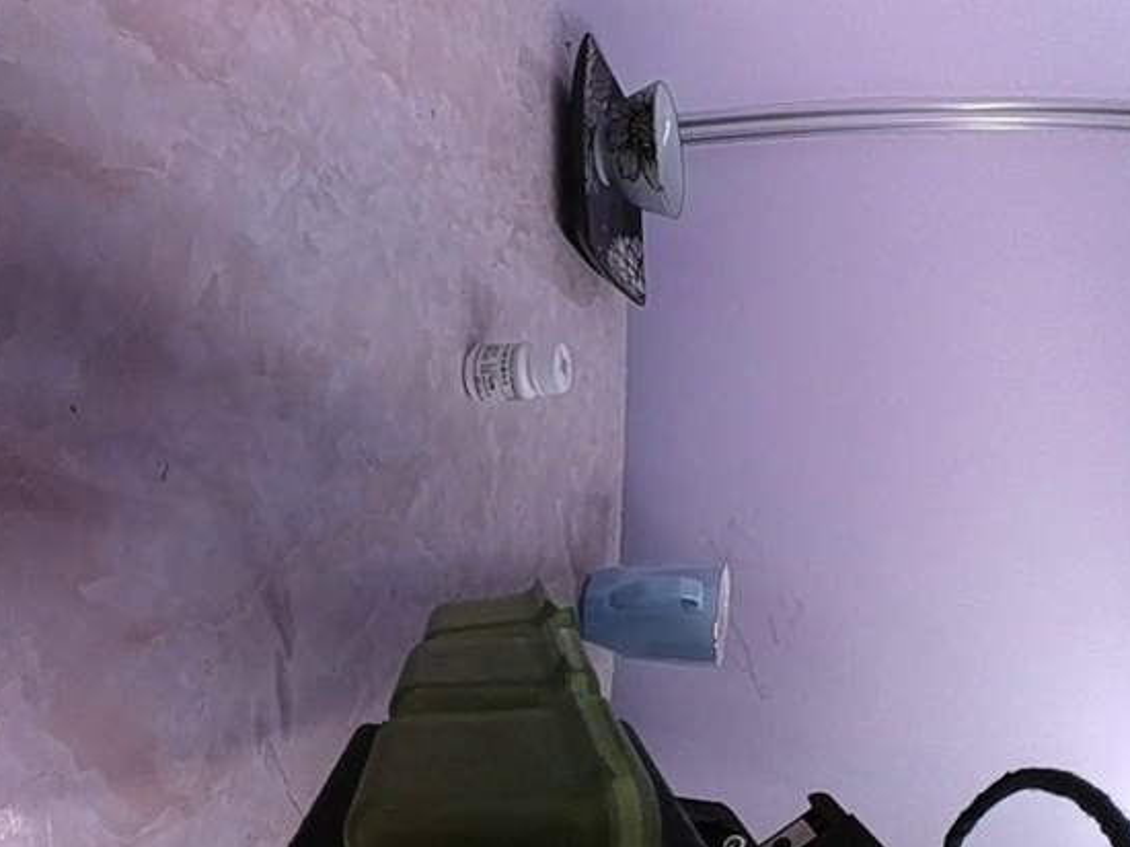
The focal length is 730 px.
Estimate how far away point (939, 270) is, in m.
0.659
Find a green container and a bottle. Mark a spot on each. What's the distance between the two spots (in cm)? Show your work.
Green container: pixel (529, 794), depth ≈ 5.8 cm
Bottle: pixel (518, 371), depth ≈ 36.4 cm
Offset in the image plane ≈ 4.9 cm
Depth offset = 36.4 − 5.8 = 30.6 cm
Distance = √(offset in the image plane² + depth offset²) = √(4.9² + 30.6²) = 31.0 cm
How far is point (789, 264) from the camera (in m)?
0.730
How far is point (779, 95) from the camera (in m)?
0.710
